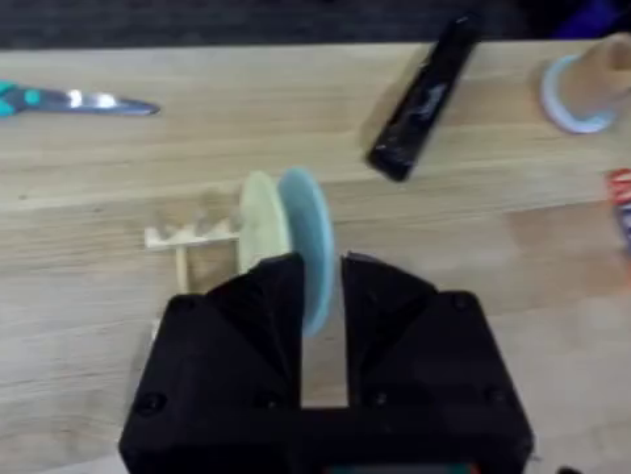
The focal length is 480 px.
Input: Estimate how far from the lens the spot at pixel (132, 274) is.
Output: 36.4 cm
Input: Less than 18 cm from the camera: is that where the spot at pixel (182, 141) is? Yes or no?
Output: no
Input: Depth estimate for the spot at pixel (241, 105), please.
Output: 41.2 cm
Input: Estimate, in the real 3D scene, the distance from the spot at pixel (78, 158) to the spot at pixel (350, 74).
Output: 24.4 cm
Input: Camera distance of the spot at pixel (29, 241)?
Output: 35.4 cm
